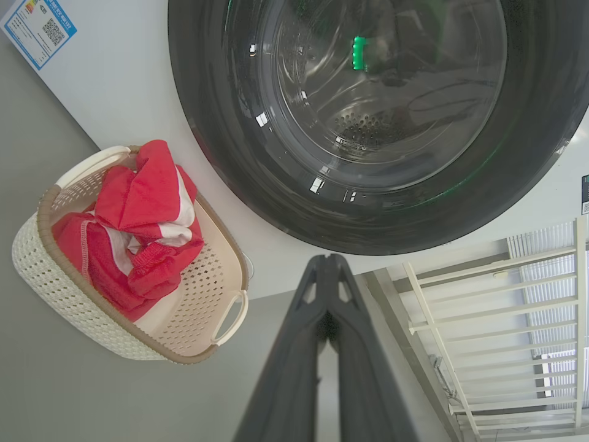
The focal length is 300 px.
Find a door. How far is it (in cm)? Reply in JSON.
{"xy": [229, 123], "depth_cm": 40.4}
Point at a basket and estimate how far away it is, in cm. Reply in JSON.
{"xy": [69, 301], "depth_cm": 34.8}
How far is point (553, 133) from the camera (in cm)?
35.4
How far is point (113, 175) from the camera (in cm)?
41.1
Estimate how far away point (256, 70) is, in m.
0.404
